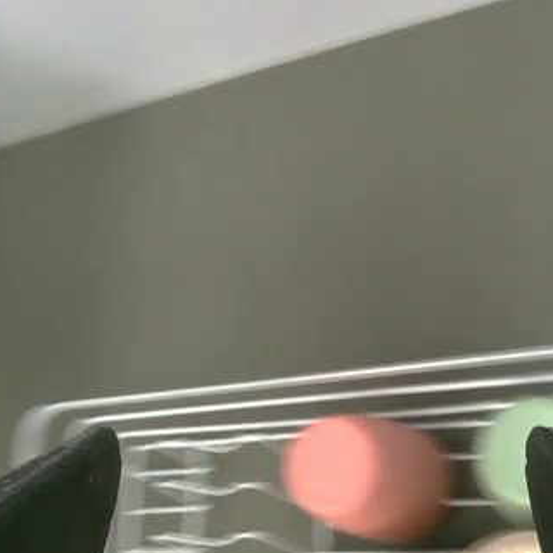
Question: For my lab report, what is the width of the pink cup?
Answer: about 6.6 cm

